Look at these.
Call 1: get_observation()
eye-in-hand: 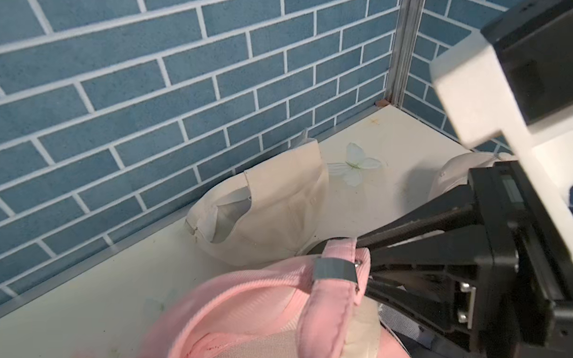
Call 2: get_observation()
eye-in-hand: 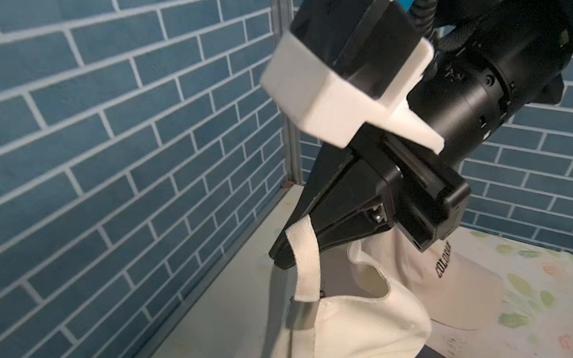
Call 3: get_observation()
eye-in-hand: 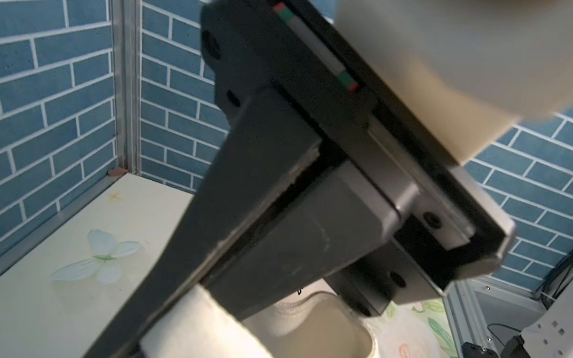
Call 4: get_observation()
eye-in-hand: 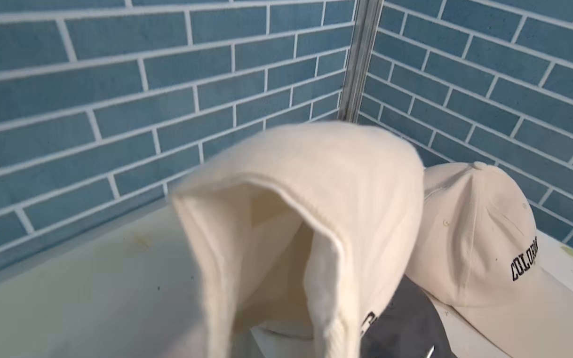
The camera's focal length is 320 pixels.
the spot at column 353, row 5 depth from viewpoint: 23.3 inches.
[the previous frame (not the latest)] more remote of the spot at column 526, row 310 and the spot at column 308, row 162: The spot at column 526, row 310.
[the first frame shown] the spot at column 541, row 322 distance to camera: 4.3 inches.
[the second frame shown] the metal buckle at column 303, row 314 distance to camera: 6.8 inches.
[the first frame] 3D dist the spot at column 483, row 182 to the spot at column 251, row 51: 16.2 inches.
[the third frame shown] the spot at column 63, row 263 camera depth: 19.5 inches.
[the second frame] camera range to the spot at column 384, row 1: 3.7 inches.
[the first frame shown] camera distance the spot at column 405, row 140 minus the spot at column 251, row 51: 4.8 inches.
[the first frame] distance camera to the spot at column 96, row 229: 18.6 inches.
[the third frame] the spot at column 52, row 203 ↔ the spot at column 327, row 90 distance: 25.3 inches.
